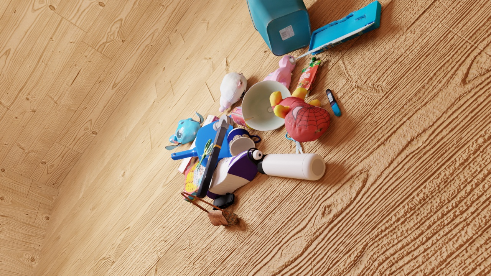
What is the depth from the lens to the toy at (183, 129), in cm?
158.4
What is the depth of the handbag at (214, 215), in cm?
105.6
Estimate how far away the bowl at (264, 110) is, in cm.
118.0
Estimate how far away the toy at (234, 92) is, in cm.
143.3
